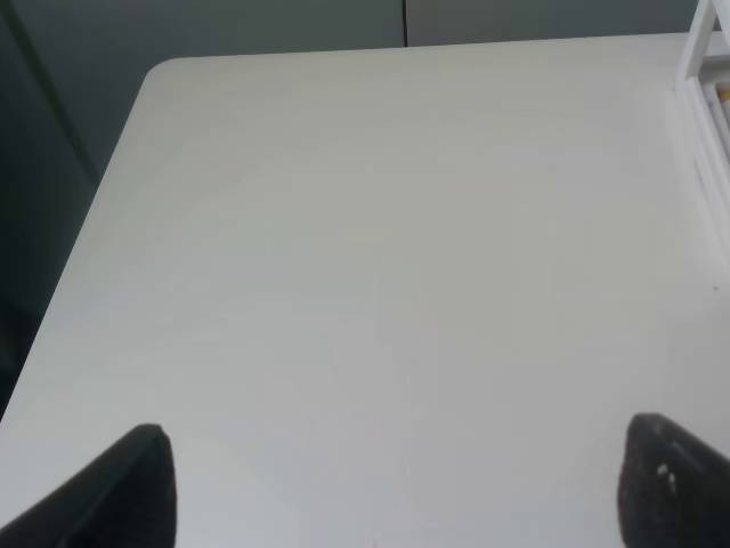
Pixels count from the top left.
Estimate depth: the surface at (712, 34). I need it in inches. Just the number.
22.4
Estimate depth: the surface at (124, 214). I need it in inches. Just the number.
21.8
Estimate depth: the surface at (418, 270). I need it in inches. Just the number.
19.3
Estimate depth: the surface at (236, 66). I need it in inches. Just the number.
26.7
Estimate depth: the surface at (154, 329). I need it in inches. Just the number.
18.7
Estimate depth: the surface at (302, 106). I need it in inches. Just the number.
24.6
